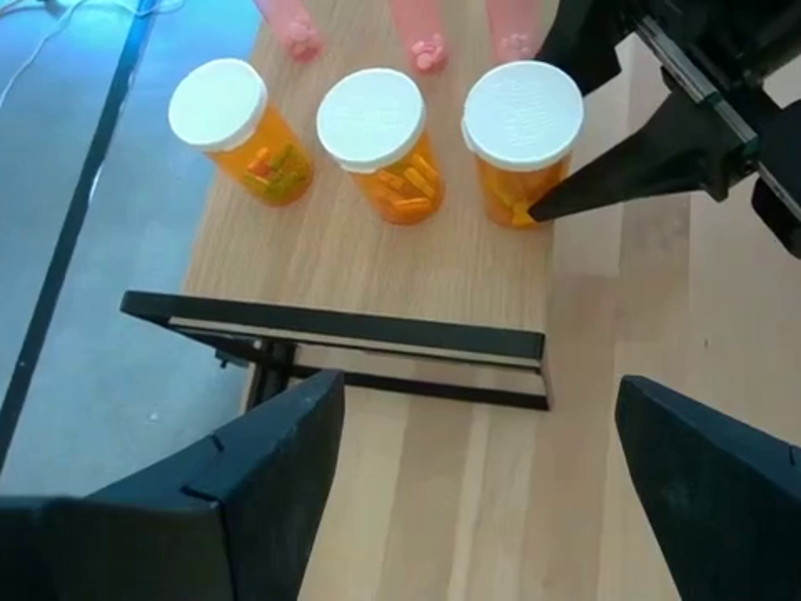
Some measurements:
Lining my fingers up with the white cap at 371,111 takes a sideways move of 0.037 metres left.
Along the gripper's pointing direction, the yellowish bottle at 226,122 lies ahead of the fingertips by 0.162 metres.
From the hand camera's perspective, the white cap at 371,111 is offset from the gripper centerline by 0.055 metres up.
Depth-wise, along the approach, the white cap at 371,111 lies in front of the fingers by 0.145 metres.
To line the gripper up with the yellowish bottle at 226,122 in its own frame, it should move 0.105 metres left and 0.050 metres up.
